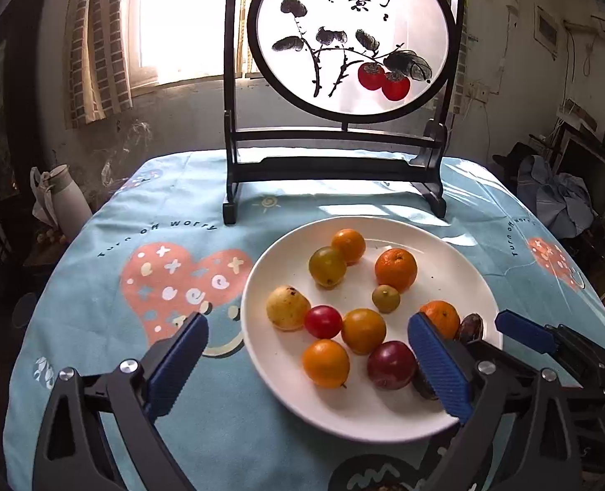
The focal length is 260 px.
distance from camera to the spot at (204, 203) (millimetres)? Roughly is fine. Somewhere near 376 millimeters.
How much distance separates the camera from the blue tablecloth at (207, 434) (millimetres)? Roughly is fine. Roughly 144 millimeters from the viewpoint.
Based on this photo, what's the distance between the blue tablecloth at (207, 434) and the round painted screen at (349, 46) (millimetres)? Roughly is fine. About 461 millimeters.
